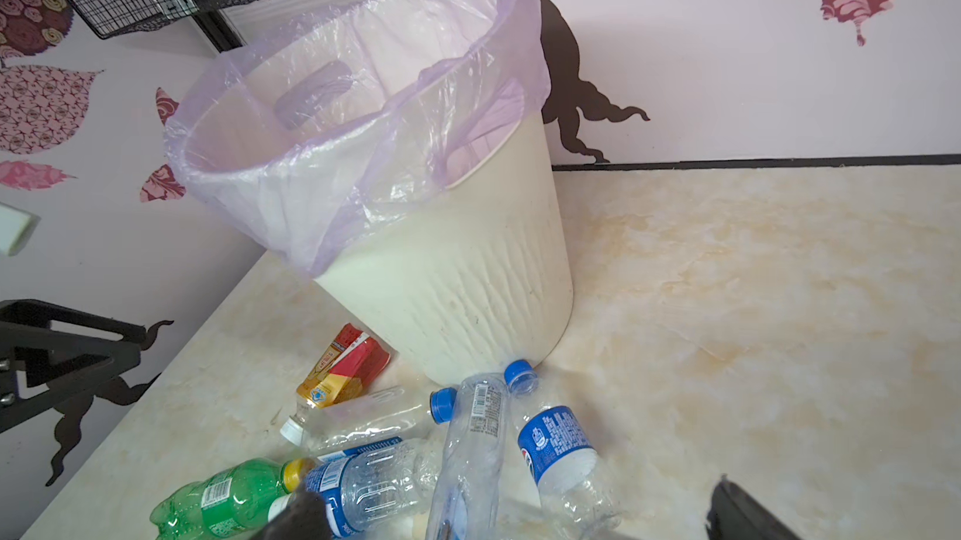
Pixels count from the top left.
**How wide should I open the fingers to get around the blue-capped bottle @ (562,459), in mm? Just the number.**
54

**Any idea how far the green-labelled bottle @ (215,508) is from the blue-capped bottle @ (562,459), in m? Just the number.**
0.341

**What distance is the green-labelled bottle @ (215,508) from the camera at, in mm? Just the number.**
378

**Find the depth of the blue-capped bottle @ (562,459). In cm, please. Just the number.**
30.7

